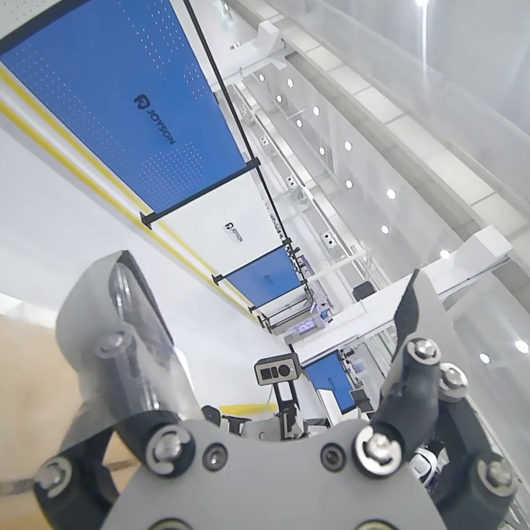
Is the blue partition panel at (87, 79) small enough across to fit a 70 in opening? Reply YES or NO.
YES.

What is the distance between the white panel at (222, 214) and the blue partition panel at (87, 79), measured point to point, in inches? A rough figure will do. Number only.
60

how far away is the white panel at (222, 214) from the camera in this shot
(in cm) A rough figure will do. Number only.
288

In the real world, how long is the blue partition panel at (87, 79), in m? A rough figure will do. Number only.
1.40

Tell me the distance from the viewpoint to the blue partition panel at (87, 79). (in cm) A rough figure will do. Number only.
159

